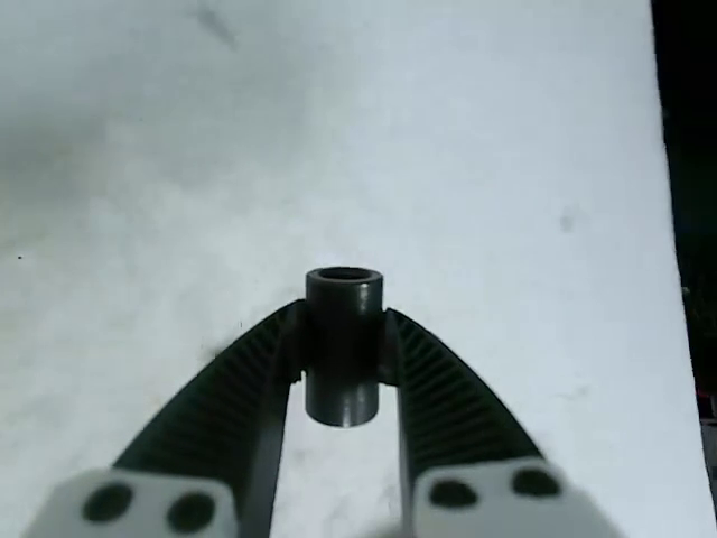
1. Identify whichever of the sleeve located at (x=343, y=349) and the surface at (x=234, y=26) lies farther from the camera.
the surface at (x=234, y=26)
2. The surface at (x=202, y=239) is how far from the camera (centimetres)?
20.2cm
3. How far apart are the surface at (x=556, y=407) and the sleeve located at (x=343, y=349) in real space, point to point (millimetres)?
194mm
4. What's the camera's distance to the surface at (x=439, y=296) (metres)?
0.248m
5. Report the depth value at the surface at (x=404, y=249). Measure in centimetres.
24.0cm
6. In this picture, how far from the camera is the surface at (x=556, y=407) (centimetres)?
27.9cm
